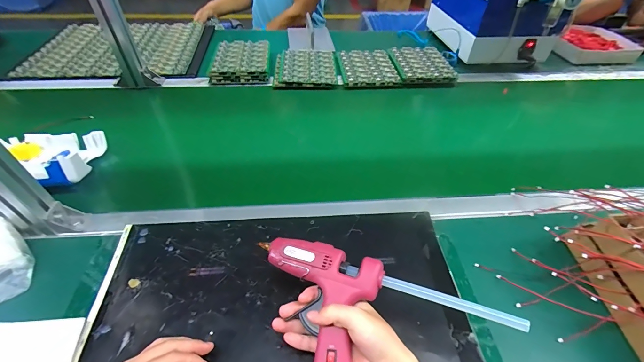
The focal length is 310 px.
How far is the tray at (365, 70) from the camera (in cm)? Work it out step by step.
Edge pixels: (340, 69), (395, 68)
Real size ≈ 15.5 cm
Size in the image = √((395 - 340)² + (69 - 68)²) = 55 px
Depth = focal length × real size / size in the image = 310 × 15.5 / 55 = 87.4 cm
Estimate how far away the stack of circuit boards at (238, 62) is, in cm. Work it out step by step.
Edge pixels: (210, 65), (268, 64)
Real size ≈ 16.3 cm
Size in the image = √((268 - 210)² + (65 - 64)²) = 58 px
Depth = focal length × real size / size in the image = 310 × 16.3 / 58 = 87.1 cm
